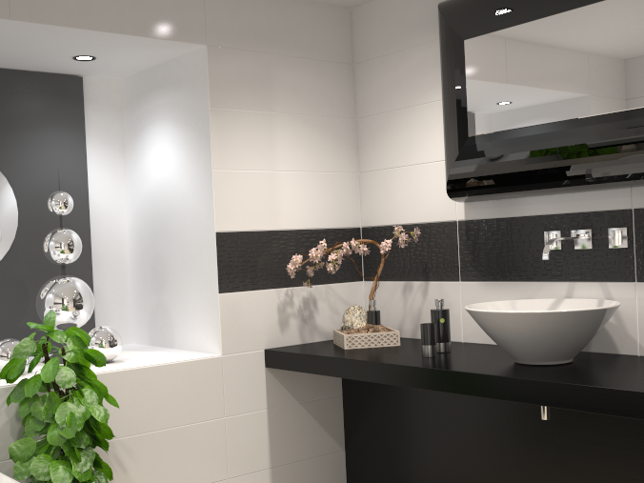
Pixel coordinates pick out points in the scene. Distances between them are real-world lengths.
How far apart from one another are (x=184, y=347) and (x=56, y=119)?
4.29 ft

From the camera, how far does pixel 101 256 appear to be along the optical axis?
4.34 meters

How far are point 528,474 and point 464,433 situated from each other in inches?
13.5

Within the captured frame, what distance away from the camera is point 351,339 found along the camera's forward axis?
3.83 m

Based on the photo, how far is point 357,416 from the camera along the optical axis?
417 centimetres

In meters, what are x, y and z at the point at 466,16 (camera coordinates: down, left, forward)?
(-0.92, -0.59, 3.50)

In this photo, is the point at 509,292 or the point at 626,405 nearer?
the point at 626,405

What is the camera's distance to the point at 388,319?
4.25m

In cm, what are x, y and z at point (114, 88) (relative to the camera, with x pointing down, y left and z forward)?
(-81, 109, 442)

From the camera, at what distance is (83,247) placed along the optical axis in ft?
13.9

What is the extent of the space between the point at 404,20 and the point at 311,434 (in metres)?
2.06

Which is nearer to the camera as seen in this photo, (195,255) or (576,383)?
(576,383)

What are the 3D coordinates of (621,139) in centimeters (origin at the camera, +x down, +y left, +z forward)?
(-36, -104, 299)

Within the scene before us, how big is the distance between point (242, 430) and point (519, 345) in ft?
4.68

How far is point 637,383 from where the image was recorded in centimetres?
266

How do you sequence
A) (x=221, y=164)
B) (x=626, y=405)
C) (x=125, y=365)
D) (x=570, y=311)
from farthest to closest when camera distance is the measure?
(x=221, y=164) > (x=125, y=365) > (x=570, y=311) > (x=626, y=405)

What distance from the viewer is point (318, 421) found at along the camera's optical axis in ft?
13.6

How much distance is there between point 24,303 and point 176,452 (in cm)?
110

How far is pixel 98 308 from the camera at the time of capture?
4315 millimetres

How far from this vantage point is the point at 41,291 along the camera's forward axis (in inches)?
149

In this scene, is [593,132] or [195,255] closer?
[593,132]

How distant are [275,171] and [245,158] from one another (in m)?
0.18

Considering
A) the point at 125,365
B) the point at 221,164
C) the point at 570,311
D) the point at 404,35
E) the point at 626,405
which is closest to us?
the point at 626,405
